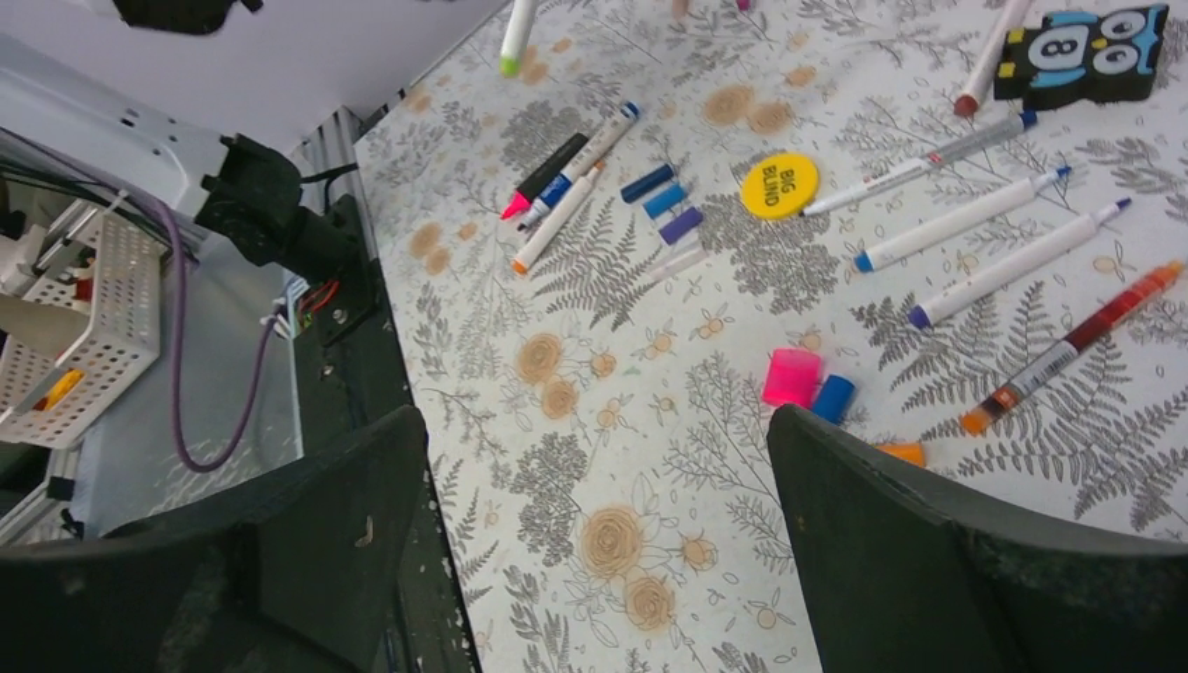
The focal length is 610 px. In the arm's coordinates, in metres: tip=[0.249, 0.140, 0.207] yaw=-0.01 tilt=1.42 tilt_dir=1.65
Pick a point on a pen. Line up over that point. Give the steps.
Pen: at (996, 133)
Where the gripper would land: (796, 555)
Gap right in the image ≈ 0.149 m
Gap up in the image ≈ 0.212 m
Image right, in the arm's axes = (cos(yaw), sin(yaw)) = (cos(-0.01), sin(-0.01)) = (1.000, -0.010)
Image up, in the arm's axes = (-sin(yaw), cos(yaw)) = (0.010, 1.000)
Move = gap right * image right + gap up * image up = 0.149 * (1.000, -0.010) + 0.212 * (0.010, 1.000) = (0.151, 0.211) m
Goal = tip + move = (0.249, 0.140) + (0.151, 0.211) = (0.400, 0.351) m
Distance to move = sqrt(0.151^2 + 0.211^2) = 0.259 m
Already lined up (within 0.02 m)? 0.259 >= 0.02, so no
